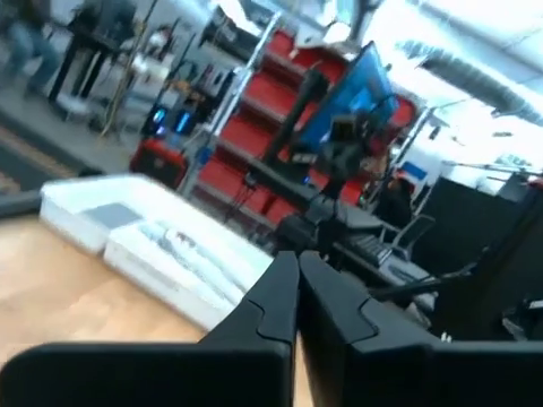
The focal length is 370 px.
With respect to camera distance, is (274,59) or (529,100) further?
(529,100)

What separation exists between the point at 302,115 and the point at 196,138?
366.7 centimetres

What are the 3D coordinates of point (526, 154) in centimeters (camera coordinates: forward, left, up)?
(470.3, -324.2, 62.6)

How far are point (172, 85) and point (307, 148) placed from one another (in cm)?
393.9

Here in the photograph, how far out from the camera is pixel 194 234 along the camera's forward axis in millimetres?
715

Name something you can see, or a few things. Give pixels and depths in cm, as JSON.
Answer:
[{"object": "silverware", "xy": [182, 240], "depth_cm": 62.5}]

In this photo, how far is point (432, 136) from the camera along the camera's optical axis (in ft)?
15.938

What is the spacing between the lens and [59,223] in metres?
0.521

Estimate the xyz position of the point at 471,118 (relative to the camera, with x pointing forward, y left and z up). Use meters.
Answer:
(4.767, -2.571, 1.101)

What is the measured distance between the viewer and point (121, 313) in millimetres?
441

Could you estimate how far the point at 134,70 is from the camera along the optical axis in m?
4.788

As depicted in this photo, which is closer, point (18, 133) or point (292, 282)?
point (292, 282)

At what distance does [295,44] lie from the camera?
2.808 m

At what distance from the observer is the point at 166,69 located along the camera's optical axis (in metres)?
4.801

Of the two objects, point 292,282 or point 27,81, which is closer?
point 292,282

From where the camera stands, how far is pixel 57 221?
1.708 feet

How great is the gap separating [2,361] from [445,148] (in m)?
5.276

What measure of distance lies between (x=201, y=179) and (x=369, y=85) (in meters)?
1.941
